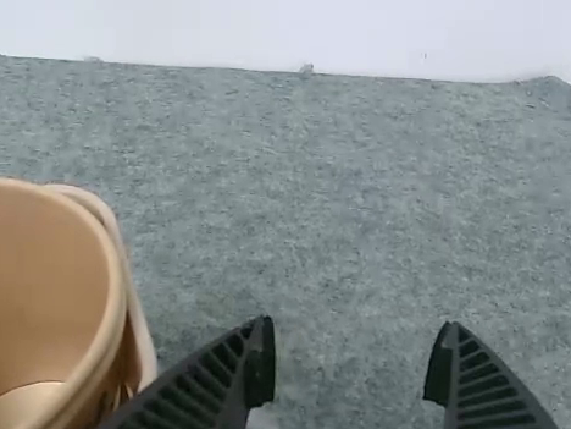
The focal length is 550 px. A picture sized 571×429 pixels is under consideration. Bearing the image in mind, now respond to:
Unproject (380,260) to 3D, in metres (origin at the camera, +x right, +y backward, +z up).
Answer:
(0.060, -0.349, -0.030)

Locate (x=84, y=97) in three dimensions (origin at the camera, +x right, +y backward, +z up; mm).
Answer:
(-158, -445, 92)

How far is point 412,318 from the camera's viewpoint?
0.32 m

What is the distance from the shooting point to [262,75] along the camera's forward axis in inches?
19.48

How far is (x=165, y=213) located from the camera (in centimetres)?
36.2

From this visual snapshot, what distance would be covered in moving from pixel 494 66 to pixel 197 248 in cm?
38.4

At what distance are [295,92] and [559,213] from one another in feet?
0.76

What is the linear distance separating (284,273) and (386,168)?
0.435 feet

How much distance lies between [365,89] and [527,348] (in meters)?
0.27

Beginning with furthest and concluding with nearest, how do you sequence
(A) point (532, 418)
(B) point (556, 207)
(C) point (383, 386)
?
(B) point (556, 207), (C) point (383, 386), (A) point (532, 418)

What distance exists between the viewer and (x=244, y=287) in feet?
1.06

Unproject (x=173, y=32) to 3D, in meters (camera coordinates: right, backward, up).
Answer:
(-0.098, -0.493, 0.159)

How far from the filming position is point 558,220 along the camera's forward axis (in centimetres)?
39.3

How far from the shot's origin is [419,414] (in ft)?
0.91

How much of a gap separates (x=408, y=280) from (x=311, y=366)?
8.8cm

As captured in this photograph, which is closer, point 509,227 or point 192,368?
point 192,368

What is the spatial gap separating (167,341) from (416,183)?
0.21 m

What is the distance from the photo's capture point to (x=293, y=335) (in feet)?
1.00

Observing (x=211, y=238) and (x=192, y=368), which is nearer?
(x=192, y=368)

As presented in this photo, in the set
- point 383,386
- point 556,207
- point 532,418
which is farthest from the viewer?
point 556,207

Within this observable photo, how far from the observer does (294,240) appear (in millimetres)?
355

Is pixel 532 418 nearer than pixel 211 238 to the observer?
Yes

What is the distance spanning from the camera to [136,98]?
17.76 inches
